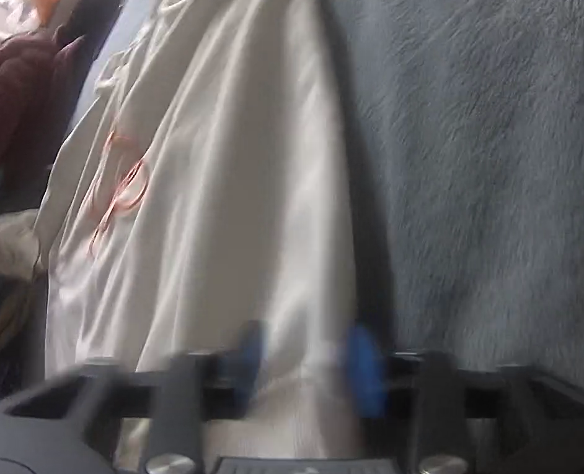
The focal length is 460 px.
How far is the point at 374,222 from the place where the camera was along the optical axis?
155mm

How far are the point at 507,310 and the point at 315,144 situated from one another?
0.323ft

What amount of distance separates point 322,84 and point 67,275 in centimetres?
40.3

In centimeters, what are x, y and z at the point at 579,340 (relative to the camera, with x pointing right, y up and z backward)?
(6.8, -2.5, -9.2)

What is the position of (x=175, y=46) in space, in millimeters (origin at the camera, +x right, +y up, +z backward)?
(-88, 142, -317)

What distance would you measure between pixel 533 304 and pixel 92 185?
1.516 ft

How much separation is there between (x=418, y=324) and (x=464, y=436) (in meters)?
0.067

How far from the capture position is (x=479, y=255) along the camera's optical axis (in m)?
0.121

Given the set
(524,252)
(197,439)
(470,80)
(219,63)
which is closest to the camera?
(197,439)

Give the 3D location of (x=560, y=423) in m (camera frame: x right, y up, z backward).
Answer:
(0.044, -0.031, -0.062)

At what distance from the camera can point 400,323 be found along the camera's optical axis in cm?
13.5

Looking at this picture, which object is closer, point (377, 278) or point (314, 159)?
point (377, 278)

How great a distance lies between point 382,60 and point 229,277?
10.6cm

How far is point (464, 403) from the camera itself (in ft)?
0.244

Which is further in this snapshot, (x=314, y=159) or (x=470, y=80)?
(x=314, y=159)

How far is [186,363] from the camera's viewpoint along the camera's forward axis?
92mm

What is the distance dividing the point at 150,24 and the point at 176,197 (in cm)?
30.4

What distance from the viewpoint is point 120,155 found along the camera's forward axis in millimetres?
379

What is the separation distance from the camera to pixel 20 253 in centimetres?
64.0

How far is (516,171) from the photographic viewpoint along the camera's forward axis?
11.7 centimetres

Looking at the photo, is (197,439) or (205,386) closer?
(197,439)

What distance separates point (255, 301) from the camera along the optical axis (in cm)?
16.9

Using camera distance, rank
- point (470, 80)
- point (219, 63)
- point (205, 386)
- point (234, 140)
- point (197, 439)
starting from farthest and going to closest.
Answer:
point (219, 63) > point (234, 140) > point (470, 80) > point (205, 386) > point (197, 439)
